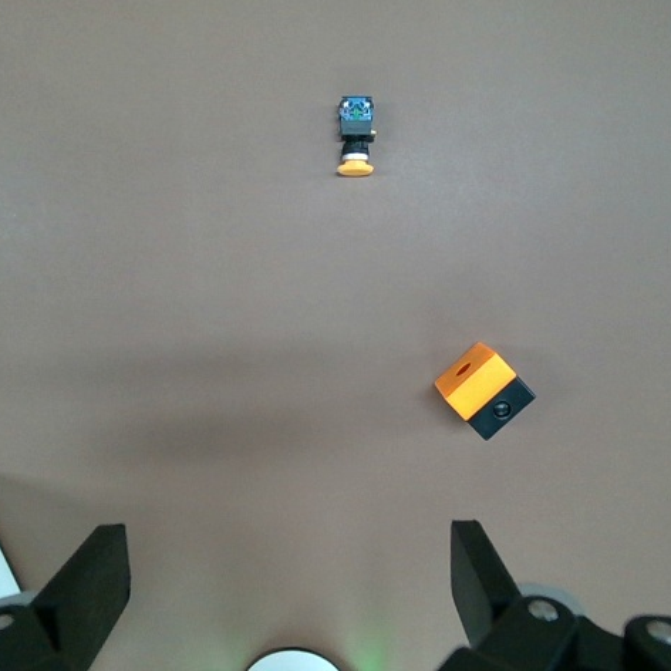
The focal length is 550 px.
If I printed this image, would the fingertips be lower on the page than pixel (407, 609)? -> No.
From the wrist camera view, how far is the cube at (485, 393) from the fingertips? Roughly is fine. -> Looks like 45 cm.
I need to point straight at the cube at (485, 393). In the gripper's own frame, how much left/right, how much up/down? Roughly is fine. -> It's 18 cm to the right and 5 cm down in the gripper's frame.
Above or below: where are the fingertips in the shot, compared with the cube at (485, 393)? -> In the shot, the fingertips are below the cube at (485, 393).
